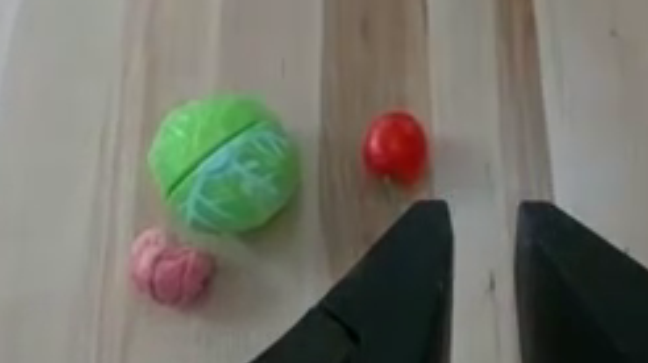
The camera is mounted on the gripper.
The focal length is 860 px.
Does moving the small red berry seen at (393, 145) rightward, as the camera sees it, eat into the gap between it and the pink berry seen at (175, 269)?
no

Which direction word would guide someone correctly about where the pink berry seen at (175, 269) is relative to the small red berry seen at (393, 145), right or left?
left

